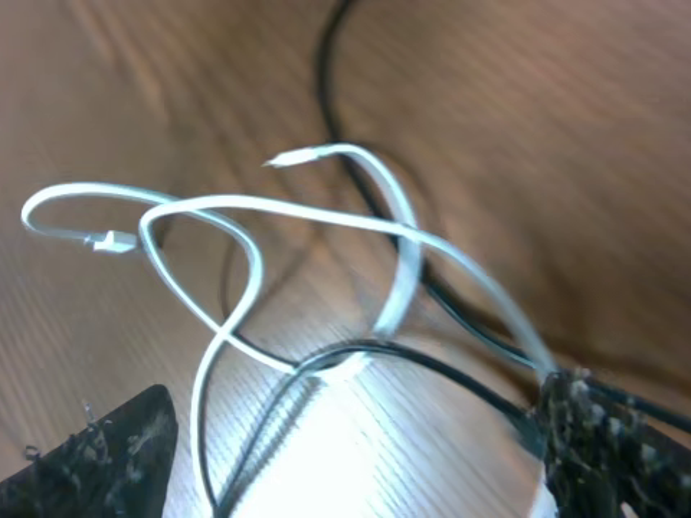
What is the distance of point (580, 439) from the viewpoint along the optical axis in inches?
3.17

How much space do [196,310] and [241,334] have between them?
0.090 ft

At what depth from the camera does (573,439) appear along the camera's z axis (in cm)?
8.3

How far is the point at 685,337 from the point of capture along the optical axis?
15.4 cm

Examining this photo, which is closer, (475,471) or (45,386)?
(475,471)

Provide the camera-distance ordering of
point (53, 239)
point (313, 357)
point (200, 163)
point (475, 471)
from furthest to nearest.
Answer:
point (53, 239) → point (200, 163) → point (313, 357) → point (475, 471)

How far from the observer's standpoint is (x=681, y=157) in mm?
161

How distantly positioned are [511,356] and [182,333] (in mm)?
149

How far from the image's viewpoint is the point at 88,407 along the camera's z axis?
0.239m

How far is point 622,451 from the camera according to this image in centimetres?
6.9

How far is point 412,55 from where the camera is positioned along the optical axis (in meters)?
0.200

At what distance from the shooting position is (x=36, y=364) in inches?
10.07

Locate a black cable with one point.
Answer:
[318, 65]

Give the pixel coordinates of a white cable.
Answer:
(305, 212)

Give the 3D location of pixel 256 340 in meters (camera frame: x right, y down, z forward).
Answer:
(-0.040, 0.036, 0.210)

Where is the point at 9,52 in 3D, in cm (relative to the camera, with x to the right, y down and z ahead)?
(-21.8, -13.4, 29.8)

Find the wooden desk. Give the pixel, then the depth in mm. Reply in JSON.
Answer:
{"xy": [46, 87], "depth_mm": 281}

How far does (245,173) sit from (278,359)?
88 mm

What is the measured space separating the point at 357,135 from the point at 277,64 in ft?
0.193

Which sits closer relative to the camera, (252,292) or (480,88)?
(480,88)
